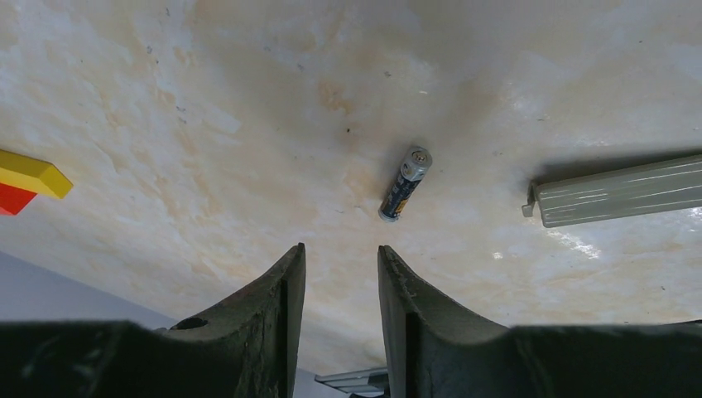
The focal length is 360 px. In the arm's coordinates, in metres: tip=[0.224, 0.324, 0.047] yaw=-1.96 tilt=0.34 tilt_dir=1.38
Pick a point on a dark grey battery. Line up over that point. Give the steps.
Dark grey battery: at (415, 166)
Spot straight below the gripper: (365, 191)
Offset right in the picture ≈ 0.021 m
Offset up in the picture ≈ 0.033 m
Picture right, in the arm's axes = (cos(yaw), sin(yaw)) = (cos(-1.96), sin(-1.96)) = (-0.379, -0.925)
Picture up, in the arm's axes = (-sin(yaw), cos(yaw)) = (0.925, -0.379)
Move = offset right × picture right + offset up × picture up = 0.021 × (-0.379, -0.925) + 0.033 × (0.925, -0.379) = (0.023, -0.032) m
Goal = tip + move = (0.224, 0.324) + (0.023, -0.032) = (0.247, 0.292) m
Length of the move = √(0.023² + (-0.032)²) = 0.039 m
Already lined up (within 0.02 m)? 0.039 ≥ 0.02, so no
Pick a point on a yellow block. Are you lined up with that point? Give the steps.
Yellow block: at (30, 174)
Spot straight below the gripper: (365, 191)
Offset right in the picture ≈ -0.222 m
Offset up in the picture ≈ -0.047 m, ignoring height (the point only appears above the landing spot because of the viewpoint)
Picture right, in the arm's axes = (cos(yaw), sin(yaw)) = (cos(-1.96), sin(-1.96)) = (-0.379, -0.925)
Picture up, in the arm's axes = (-sin(yaw), cos(yaw)) = (0.925, -0.379)
Move = offset right × picture right + offset up × picture up = -0.222 × (-0.379, -0.925) + (-0.047) × (0.925, -0.379) = (0.041, 0.223) m
Goal = tip + move = (0.224, 0.324) + (0.041, 0.223) = (0.265, 0.547) m
Length of the move = √(0.041² + 0.223²) = 0.227 m
Lined up (within 0.02 m)? 0.227 ≥ 0.02, so no
